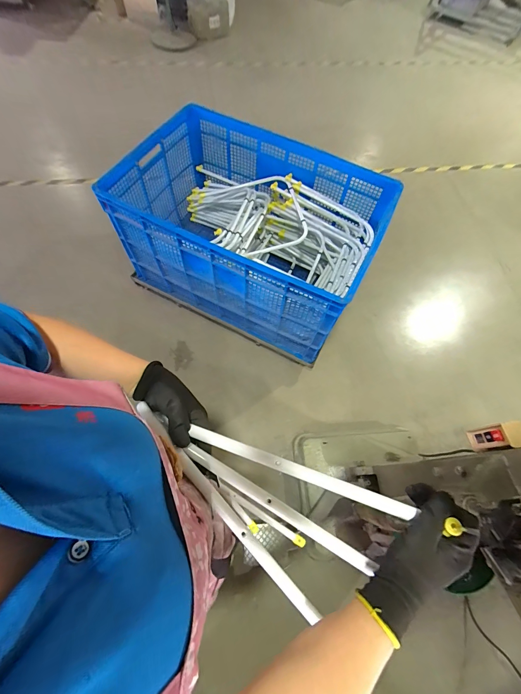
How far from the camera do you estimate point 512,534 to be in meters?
0.250

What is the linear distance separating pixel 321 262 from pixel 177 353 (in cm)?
89.9

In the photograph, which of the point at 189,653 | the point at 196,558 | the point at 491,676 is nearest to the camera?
the point at 189,653

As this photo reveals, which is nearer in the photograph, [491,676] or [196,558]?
[196,558]

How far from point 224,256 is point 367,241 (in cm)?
71.1

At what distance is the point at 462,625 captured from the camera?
4.048 ft

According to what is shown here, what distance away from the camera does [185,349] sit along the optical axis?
155.7 cm

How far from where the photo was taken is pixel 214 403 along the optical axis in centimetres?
146.1

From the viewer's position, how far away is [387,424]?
56.71 inches

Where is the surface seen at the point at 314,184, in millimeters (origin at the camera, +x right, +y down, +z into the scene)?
(248, -756, 1372)

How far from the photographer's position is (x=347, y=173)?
1.263m

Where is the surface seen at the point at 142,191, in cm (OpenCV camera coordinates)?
(-54.2, -71.4, 135.7)

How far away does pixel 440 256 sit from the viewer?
2.048m

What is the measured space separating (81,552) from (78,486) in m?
0.035

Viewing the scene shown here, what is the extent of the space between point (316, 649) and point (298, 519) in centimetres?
12.1

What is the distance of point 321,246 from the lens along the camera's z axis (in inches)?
55.41

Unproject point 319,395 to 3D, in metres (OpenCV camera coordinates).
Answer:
(0.292, 0.239, 1.466)

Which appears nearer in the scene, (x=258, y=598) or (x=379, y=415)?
(x=258, y=598)

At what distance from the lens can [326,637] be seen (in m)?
0.281

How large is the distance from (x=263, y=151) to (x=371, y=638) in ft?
5.156

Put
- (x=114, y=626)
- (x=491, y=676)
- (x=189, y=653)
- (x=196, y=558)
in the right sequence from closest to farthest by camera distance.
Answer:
1. (x=114, y=626)
2. (x=189, y=653)
3. (x=196, y=558)
4. (x=491, y=676)

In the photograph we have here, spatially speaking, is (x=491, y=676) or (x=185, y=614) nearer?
(x=185, y=614)

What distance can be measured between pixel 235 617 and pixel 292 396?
0.915 m
